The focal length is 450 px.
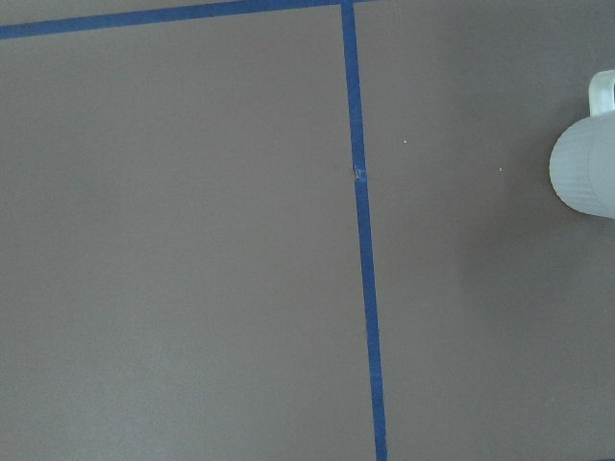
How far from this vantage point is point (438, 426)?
0.38 meters

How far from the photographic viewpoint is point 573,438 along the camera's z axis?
376mm

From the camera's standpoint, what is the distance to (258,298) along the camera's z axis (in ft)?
1.20

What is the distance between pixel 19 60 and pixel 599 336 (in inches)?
20.24

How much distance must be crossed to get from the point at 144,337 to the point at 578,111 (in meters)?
0.39

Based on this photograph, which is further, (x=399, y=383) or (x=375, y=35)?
(x=399, y=383)

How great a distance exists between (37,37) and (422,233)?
0.34 metres

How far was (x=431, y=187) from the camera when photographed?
0.35m

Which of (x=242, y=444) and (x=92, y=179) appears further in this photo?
(x=242, y=444)

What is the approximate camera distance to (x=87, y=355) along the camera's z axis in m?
0.37

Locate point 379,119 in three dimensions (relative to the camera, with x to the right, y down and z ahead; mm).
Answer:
(56, -89, 349)

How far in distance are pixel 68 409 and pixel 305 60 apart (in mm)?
347

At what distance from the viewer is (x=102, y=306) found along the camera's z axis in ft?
1.20

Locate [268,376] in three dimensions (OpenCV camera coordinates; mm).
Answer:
(-33, 120, 372)

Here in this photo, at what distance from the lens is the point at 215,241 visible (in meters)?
0.36

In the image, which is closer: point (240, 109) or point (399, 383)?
point (240, 109)

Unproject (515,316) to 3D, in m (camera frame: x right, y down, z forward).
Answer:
(0.170, 0.068, 0.365)

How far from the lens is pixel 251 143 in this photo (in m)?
0.35

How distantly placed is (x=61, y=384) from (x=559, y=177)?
0.44 m

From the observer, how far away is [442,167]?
353 mm

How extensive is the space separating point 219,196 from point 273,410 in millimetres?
184
